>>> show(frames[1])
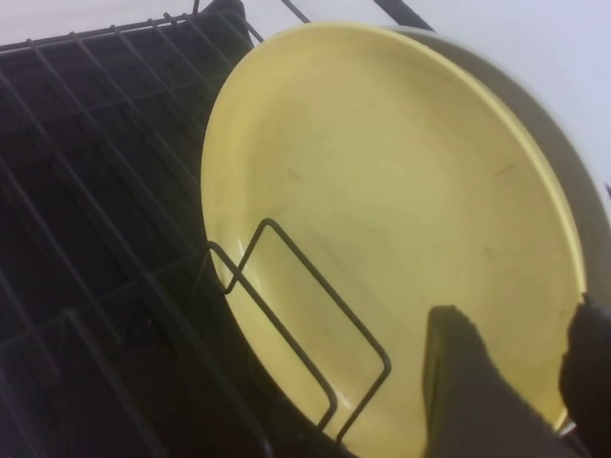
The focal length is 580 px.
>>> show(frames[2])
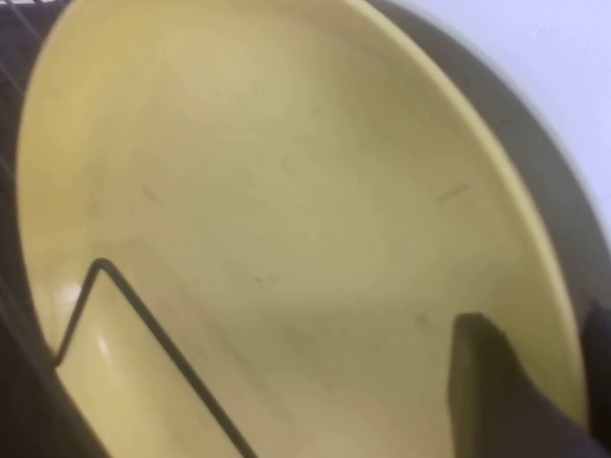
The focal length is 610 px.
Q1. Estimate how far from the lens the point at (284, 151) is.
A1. ~0.147 m

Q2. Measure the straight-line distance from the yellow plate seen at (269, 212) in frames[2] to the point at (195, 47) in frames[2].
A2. ~0.044 m

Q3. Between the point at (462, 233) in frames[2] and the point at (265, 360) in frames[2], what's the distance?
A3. ~0.075 m

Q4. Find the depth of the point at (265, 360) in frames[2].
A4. ~0.172 m

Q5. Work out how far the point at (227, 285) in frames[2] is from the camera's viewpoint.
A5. ~0.174 m

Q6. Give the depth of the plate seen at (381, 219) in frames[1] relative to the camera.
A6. ~0.228 m

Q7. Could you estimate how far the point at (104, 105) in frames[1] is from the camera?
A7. ~0.369 m

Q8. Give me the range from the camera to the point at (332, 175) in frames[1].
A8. ~0.239 m

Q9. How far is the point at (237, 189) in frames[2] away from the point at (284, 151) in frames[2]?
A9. ~0.021 m

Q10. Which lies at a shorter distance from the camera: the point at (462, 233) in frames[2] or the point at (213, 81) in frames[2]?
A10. The point at (462, 233) in frames[2]

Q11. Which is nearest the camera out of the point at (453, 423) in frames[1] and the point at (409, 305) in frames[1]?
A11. The point at (453, 423) in frames[1]

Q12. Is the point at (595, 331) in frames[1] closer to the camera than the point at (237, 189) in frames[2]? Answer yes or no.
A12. Yes

